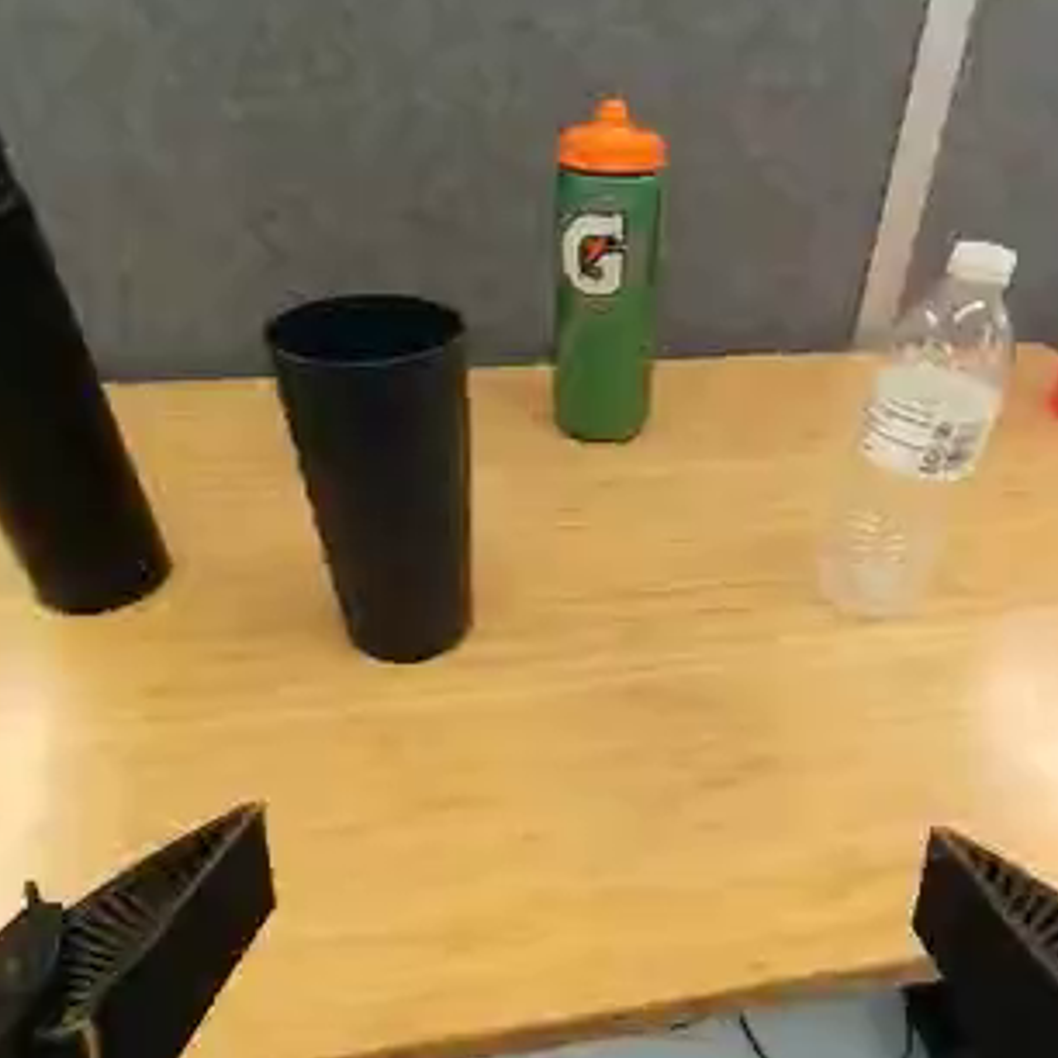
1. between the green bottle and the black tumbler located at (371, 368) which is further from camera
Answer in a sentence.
Given the green bottle and the black tumbler located at (371, 368), the farther one from the lens is the green bottle.
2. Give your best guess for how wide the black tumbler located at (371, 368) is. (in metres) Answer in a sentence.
In reality, the black tumbler located at (371, 368) is 0.077 m wide.
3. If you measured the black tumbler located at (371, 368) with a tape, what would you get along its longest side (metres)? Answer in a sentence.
The longest visible dimension of the black tumbler located at (371, 368) is 0.181 m.
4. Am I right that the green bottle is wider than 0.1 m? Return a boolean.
False
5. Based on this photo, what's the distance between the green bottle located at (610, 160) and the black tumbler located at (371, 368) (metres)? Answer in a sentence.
The 3D distance between the green bottle located at (610, 160) and the black tumbler located at (371, 368) comes to 0.291 m.
